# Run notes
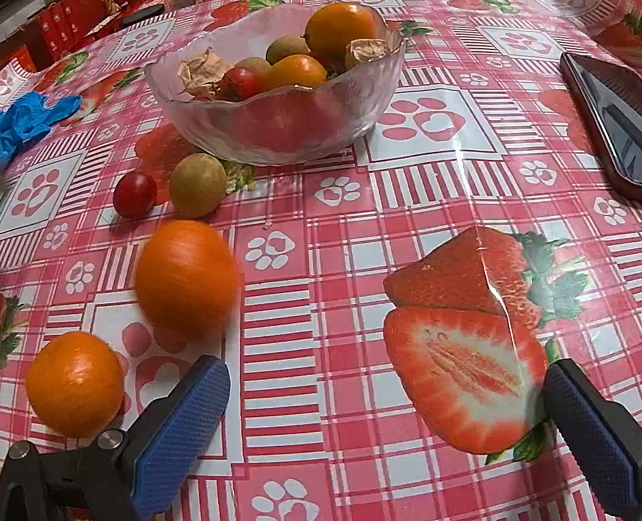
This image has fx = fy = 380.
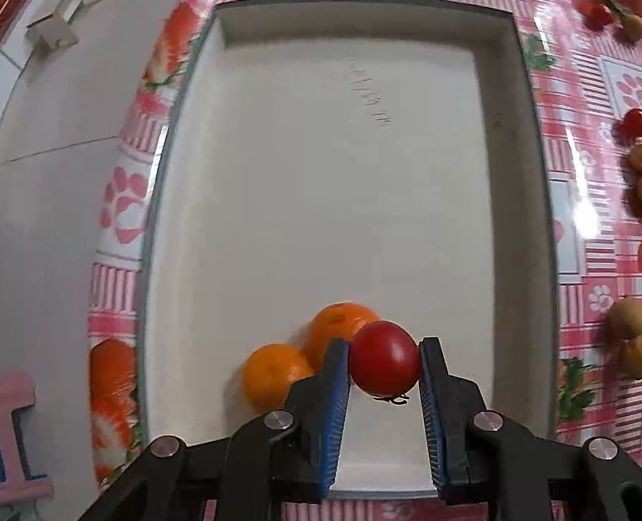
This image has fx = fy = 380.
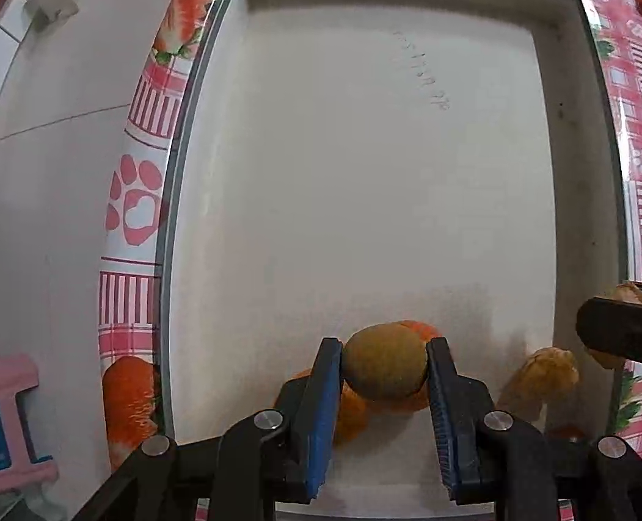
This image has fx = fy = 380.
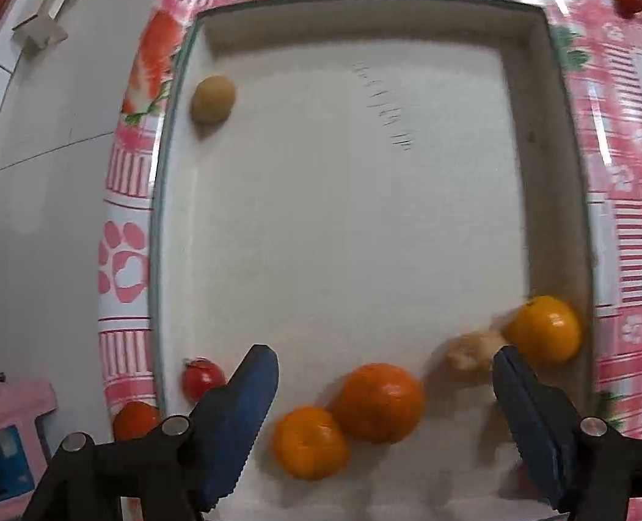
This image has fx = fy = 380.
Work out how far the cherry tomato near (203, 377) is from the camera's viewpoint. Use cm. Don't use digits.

Eighteen centimetres.

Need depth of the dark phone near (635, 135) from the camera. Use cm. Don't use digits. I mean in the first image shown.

Sixteen centimetres.

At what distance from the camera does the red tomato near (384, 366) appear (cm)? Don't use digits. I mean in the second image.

Eleven centimetres.

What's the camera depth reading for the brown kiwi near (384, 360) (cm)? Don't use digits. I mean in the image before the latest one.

Ten centimetres.

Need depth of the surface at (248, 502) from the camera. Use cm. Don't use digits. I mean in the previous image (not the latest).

Five centimetres.

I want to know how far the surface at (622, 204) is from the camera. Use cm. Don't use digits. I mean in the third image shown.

Fourteen centimetres.

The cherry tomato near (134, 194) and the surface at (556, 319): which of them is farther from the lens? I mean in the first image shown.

The cherry tomato near (134, 194).

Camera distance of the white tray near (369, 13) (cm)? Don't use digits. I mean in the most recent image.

Eighteen centimetres.

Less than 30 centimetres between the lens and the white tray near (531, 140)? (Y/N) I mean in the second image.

Y.

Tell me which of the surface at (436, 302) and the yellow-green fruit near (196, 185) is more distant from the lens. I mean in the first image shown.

The yellow-green fruit near (196, 185).

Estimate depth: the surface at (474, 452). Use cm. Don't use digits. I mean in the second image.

Seven centimetres.

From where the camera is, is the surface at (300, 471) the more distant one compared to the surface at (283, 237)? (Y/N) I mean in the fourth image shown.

N.

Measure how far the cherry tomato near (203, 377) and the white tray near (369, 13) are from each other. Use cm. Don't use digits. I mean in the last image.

Twenty-two centimetres.

